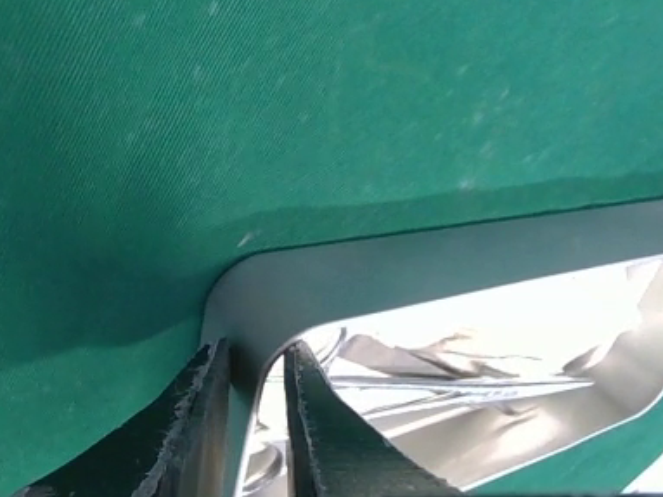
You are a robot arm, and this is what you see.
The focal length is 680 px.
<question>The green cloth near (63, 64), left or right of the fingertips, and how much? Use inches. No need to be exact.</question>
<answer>left 1 inch</answer>
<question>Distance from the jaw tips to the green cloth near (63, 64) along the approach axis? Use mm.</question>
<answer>13 millimeters</answer>
